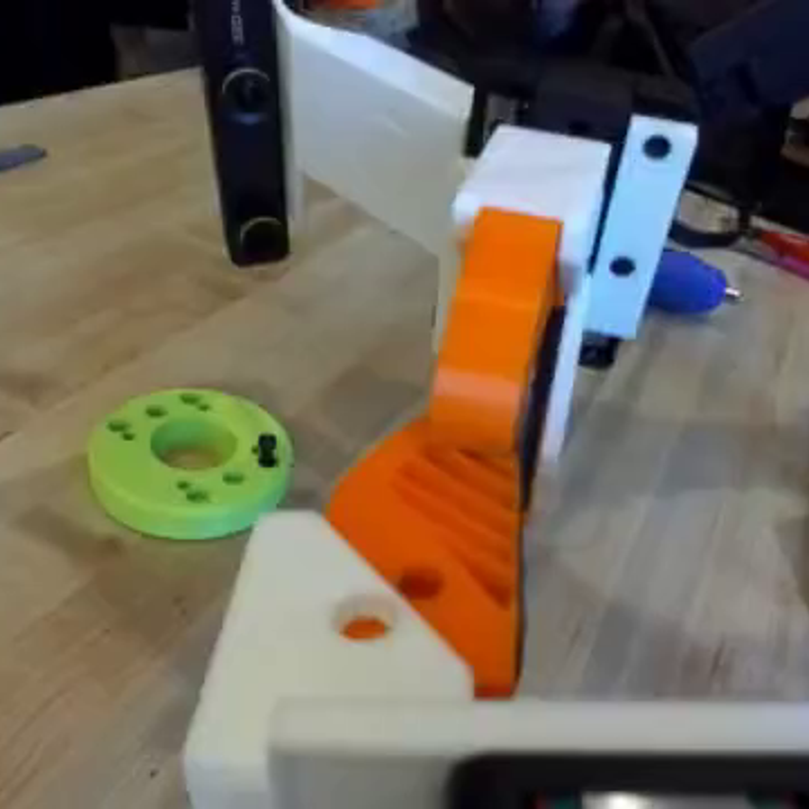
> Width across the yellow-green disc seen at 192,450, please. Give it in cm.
8.7 cm.
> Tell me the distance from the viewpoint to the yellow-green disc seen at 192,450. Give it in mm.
399 mm.
